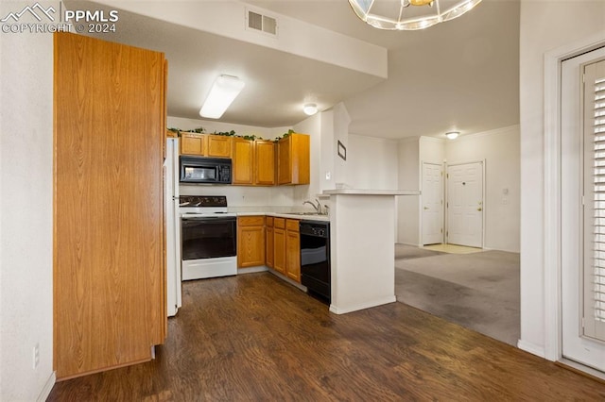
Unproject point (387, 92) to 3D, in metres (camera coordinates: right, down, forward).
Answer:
(1.26, -1.61, 4.38)

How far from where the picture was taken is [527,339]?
215 cm

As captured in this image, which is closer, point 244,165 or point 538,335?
point 538,335

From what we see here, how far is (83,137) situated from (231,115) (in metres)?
3.10

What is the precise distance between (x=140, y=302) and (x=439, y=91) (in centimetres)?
454

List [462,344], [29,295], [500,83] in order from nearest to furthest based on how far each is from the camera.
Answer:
[29,295] → [462,344] → [500,83]

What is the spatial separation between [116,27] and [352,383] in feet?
10.2

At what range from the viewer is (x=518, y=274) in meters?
4.35

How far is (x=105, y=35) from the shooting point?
97.2 inches

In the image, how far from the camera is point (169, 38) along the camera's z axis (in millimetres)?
2500

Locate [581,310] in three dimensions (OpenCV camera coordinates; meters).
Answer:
(1.80, 0.71, 1.90)

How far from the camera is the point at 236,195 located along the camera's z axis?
5.25 metres

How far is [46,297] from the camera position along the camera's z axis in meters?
1.72

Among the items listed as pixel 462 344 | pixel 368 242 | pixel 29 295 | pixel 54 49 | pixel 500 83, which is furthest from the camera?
pixel 500 83

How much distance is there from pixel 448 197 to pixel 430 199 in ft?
1.92

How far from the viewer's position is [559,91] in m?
2.00

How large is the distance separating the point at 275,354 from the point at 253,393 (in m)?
0.44

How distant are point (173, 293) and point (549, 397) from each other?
287cm

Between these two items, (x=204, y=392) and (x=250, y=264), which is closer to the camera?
(x=204, y=392)

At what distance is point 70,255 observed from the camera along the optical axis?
6.11ft

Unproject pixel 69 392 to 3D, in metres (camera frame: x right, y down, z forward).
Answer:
(-1.36, 1.11, 1.72)

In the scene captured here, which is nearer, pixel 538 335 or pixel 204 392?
pixel 204 392

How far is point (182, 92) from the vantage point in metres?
3.78
